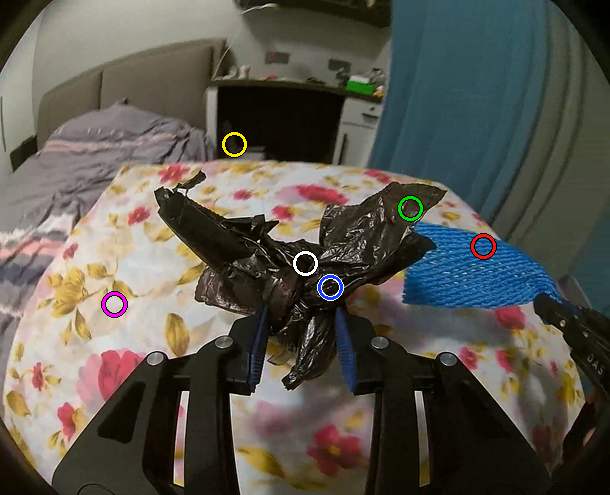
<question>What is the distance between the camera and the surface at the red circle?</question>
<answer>That's 6 inches.</answer>
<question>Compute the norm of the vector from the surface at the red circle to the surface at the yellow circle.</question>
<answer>Just about 58 inches.</answer>
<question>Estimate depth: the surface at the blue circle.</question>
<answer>4 inches from the camera.</answer>
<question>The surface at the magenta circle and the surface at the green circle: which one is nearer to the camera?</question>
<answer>That's the surface at the green circle.</answer>
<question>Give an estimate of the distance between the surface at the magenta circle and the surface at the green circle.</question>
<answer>I get 10 inches.</answer>
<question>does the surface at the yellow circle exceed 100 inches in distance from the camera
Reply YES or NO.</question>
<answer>NO</answer>
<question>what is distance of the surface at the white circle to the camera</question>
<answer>5 inches, roughly.</answer>
